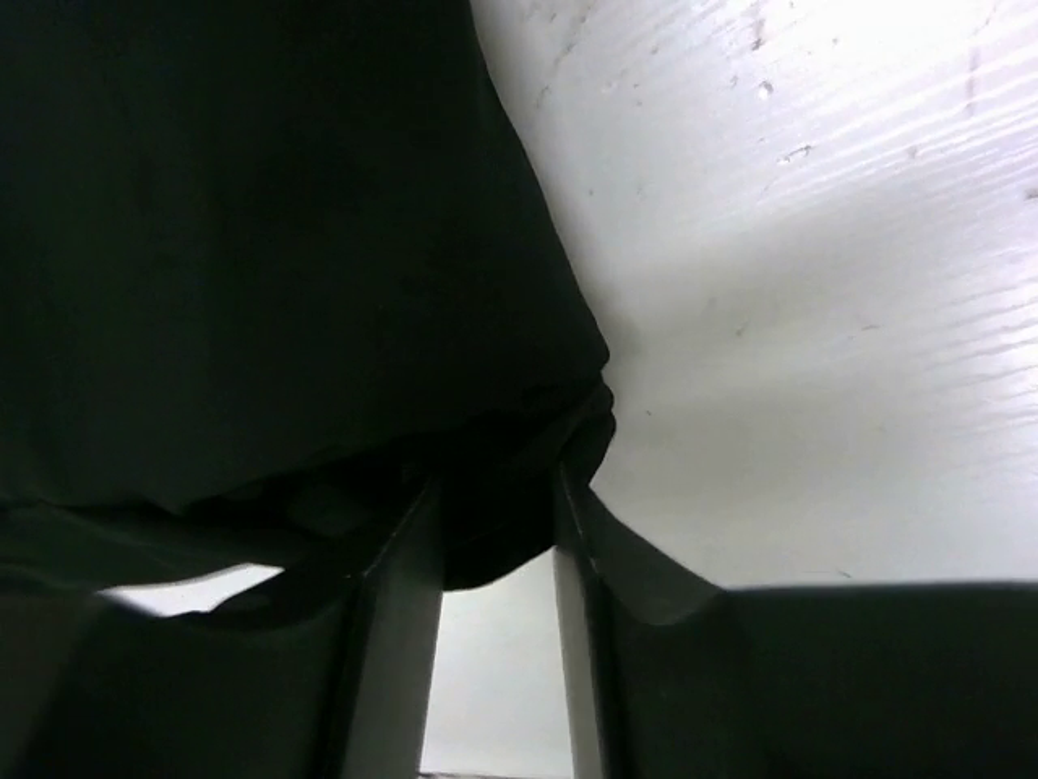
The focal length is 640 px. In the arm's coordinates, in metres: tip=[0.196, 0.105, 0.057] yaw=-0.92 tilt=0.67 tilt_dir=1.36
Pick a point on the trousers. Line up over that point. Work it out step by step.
Trousers: at (244, 242)
Where the gripper would land: (534, 445)
Error right in the image ≈ -0.090 m
Error up in the image ≈ 0.046 m
Image right, in the arm's axes = (cos(yaw), sin(yaw)) = (cos(-0.92), sin(-0.92)) = (0.606, -0.796)
Image up, in the arm's axes = (-sin(yaw), cos(yaw)) = (0.796, 0.606)
Move = error right · image right + error up · image up = -0.090 · (0.606, -0.796) + 0.046 · (0.796, 0.606) = (-0.018, 0.100) m
New position = tip + move = (0.196, 0.105) + (-0.018, 0.100) = (0.178, 0.205) m
Length of the move = √((-0.018)² + 0.100²) = 0.102 m
Already lined up (within 0.02 m)? 0.102 ≥ 0.02, so no
